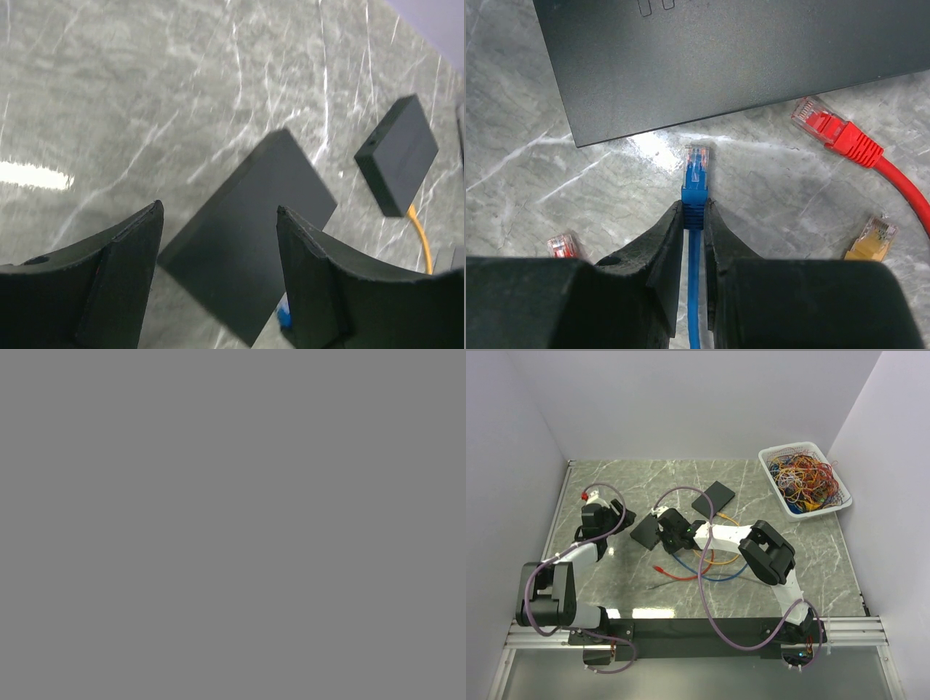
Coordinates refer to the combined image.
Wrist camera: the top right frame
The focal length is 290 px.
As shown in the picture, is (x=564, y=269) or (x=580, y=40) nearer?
(x=564, y=269)

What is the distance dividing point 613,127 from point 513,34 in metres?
0.08

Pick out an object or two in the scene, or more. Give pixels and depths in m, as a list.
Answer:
- switch [756,51]: 0.108 m
- blue plug [696,173]: 0.139 m

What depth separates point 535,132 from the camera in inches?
6.20

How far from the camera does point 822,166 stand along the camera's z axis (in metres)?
0.14

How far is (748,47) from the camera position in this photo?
0.356 feet

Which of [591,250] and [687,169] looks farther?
[591,250]

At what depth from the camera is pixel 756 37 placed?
0.11 meters

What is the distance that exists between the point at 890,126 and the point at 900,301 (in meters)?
0.12

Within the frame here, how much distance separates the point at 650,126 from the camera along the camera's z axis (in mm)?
121

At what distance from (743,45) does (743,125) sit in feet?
0.13

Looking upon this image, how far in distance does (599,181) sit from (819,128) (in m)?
0.12

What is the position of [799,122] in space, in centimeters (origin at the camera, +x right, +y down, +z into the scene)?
(4.5, -2.3, 13.2)

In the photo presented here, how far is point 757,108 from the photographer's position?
0.449 feet

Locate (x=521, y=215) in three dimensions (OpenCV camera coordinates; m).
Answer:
(-0.110, 0.025, 0.171)

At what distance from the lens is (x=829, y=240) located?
0.14 m

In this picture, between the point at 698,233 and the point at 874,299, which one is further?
the point at 698,233

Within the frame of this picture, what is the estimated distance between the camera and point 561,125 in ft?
0.51
